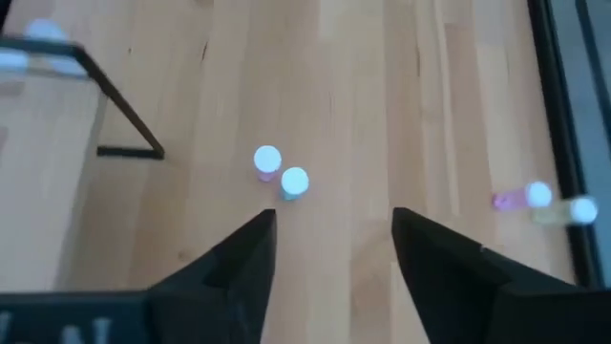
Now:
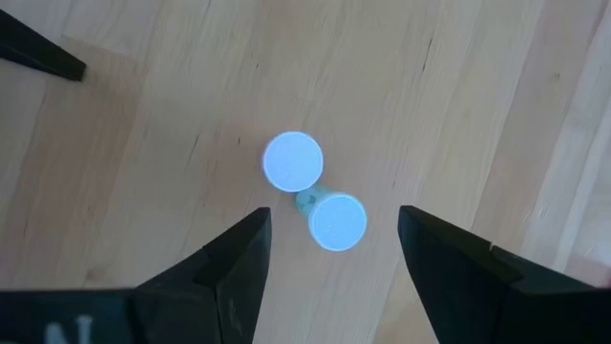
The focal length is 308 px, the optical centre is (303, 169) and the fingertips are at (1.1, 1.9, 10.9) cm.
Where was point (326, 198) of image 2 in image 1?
[284, 172]
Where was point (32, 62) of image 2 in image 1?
[143, 154]
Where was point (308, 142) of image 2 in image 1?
[273, 150]
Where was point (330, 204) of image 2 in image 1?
[287, 172]
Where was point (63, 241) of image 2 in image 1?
[164, 239]
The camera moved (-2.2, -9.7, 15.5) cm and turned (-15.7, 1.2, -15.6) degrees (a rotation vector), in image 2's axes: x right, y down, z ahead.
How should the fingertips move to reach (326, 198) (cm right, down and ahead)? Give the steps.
Same point in image 1: (284, 172)
Lens distortion: small
With the camera's turn undone = (284, 172) rotated by (15.7, -1.2, 15.6) degrees = (288, 80)
Shift in y = 80 - 198 = -118 px
Pixels from centre = 80 - 169 = -89 px
Depth = (focal length · move down - pixels from centre · move ahead) / shift = (308 · (-9.7) - (-89) · 15.5) / (-118) = (-2987.6 - (-1379.5)) / (-118) = -1608.1 / (-118) = 13.6 cm
Right of the camera = (x - centre x) · depth / focal length = (326 - 303) · 13.6 / 308 = 1.0 cm
Down from the camera = (y - centre y) · depth / focal length = (198 - 169) · 13.6 / 308 = 1.3 cm
From the fingertips = (right, down, depth) - fingertips = (1.0, 1.3, 13.6) - (1.1, 1.9, 10.9) = (-0.1, -0.6, 2.7) cm
Is that point where the fingertips would close? no
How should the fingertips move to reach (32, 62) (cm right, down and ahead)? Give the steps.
Same point in image 1: (143, 154)
Lens distortion: small
With the camera's turn undone = (143, 154) rotated by (15.7, -1.2, 15.6) degrees = (145, 18)
Shift in x = 145 - 32 = 113 px
Pixels from centre = 145 - 303 = -158 px
Depth = (focal length · move right - pixels from centre · move ahead) / shift = (308 · (-2.2) - (-158) · 15.5) / 113 = (-677.6 - (-2449)) / 113 = 1771.4 / 113 = 15.7 cm
Right of the camera ≈ -14.0 cm
Down from the camera ≈ -5.6 cm
From the fingertips = (right, down, depth) - fingertips = (-14.0, -5.6, 15.7) - (1.1, 1.9, 10.9) = (-15.1, -7.5, 4.8) cm
Is that point where the fingertips would close? no
